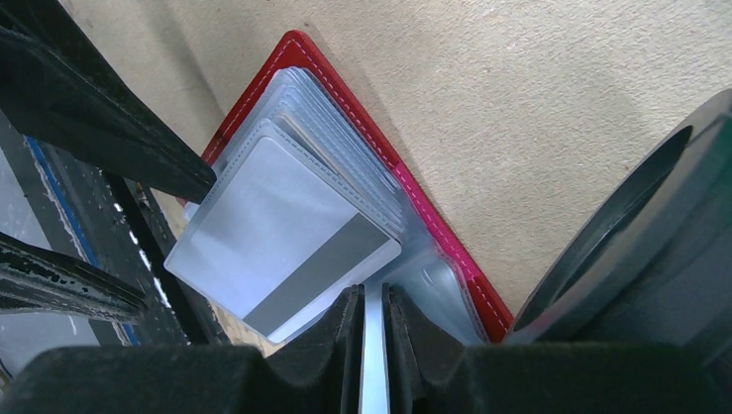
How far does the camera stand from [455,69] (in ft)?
0.401

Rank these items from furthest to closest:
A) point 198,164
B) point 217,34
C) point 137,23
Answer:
point 137,23
point 217,34
point 198,164

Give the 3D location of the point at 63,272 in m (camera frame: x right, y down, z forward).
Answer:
(-0.081, 0.018, 0.116)

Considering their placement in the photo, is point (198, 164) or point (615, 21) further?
point (198, 164)

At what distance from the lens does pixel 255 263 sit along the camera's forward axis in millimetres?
159

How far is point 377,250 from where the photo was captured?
0.444 ft

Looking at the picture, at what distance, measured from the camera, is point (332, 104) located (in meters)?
0.143

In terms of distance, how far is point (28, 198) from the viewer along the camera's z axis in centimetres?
32.1

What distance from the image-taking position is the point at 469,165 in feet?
0.419

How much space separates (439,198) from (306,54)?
2.57 inches

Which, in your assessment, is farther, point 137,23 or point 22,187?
point 22,187

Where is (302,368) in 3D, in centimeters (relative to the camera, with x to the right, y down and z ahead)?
(-1.1, 2.8, 7.4)

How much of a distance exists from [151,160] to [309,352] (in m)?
0.094

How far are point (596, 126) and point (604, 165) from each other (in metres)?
0.010

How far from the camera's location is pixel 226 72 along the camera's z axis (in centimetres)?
17.6

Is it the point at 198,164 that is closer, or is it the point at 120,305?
the point at 120,305

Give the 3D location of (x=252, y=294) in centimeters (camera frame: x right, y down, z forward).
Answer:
(-4.4, 3.4, 16.9)

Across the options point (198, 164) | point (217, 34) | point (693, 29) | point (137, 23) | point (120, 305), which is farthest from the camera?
point (137, 23)

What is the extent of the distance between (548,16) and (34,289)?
0.510ft

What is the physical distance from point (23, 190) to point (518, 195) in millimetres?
361

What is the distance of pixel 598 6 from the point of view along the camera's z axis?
98 millimetres

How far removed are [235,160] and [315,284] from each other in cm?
5.1

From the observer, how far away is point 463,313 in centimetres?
13.7
